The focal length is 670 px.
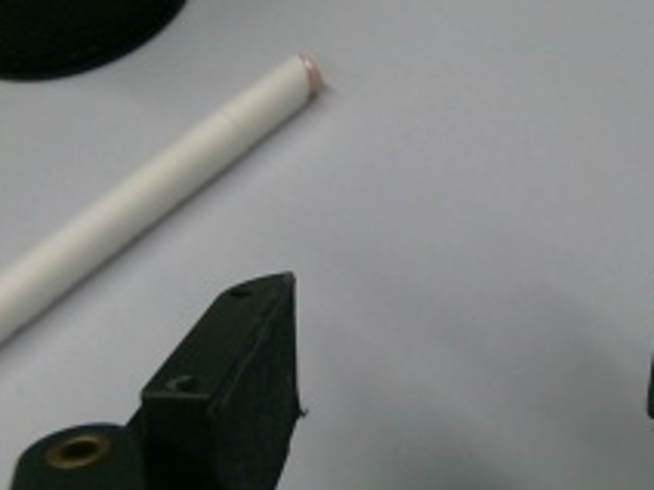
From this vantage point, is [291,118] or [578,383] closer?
[578,383]

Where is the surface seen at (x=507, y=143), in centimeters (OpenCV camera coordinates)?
(4.9, -2.7, 17.6)

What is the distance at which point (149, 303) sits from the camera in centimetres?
16.6

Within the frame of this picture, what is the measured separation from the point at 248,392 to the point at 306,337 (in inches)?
3.12

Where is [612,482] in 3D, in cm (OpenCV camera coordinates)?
(5.8, 4.8, 12.7)

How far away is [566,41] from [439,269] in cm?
8.6

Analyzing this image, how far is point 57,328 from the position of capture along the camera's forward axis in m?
0.166

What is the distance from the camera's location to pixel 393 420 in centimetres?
14.1

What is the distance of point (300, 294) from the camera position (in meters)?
0.161

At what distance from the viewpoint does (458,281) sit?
0.513ft

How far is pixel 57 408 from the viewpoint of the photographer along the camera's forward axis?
15.4cm

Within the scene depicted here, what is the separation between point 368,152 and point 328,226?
1.00 inches

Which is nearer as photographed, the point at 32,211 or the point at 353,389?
the point at 353,389

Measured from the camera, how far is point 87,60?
0.689 feet

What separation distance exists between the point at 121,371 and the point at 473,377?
0.079 meters

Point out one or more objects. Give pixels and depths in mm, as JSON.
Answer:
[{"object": "pen", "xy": [47, 263], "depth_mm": 166}]

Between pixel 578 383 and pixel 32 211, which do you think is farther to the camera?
pixel 32 211

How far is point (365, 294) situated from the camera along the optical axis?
0.519ft
